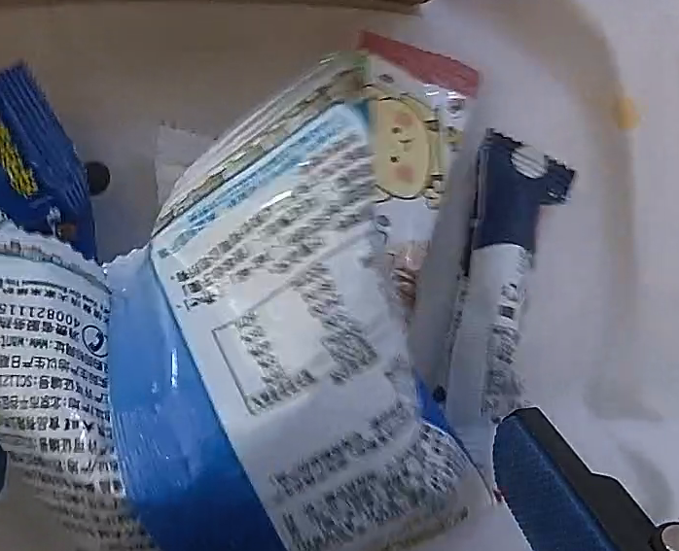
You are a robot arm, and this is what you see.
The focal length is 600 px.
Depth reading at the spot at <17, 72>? I'd estimate 5.6in.
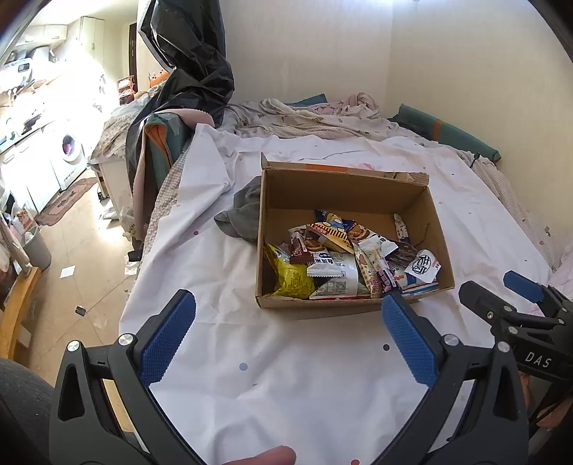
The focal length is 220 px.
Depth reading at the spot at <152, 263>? I'd estimate 12.6in.
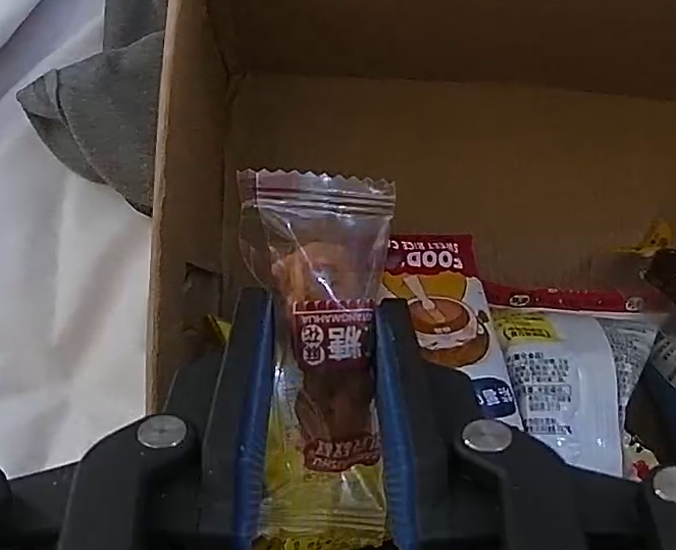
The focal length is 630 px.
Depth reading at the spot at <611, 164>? I'd estimate 9.7in.
